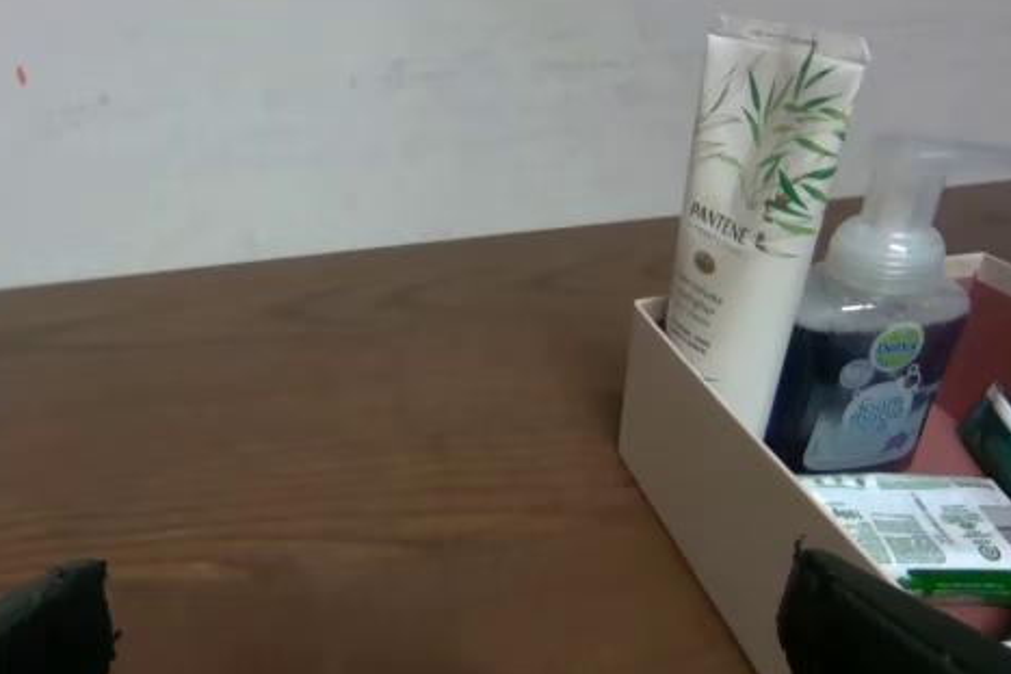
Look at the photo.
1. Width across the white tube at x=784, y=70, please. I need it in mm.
approximately 51 mm
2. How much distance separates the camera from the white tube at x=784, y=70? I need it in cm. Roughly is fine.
approximately 23 cm
